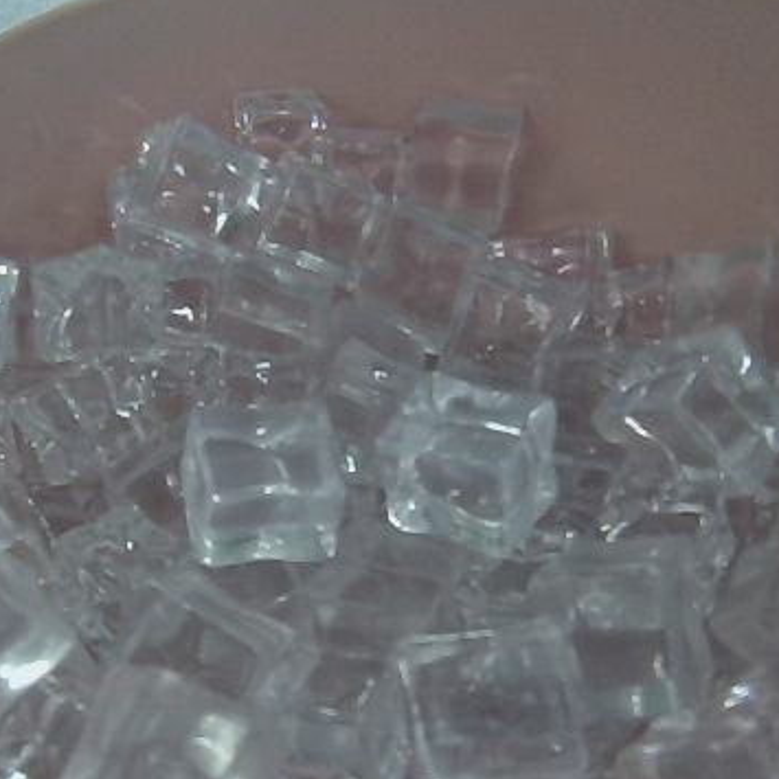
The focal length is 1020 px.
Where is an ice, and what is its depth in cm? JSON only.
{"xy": [466, 448], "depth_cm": 17.3}
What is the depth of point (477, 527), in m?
0.17
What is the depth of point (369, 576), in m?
0.17
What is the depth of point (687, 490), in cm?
17.3
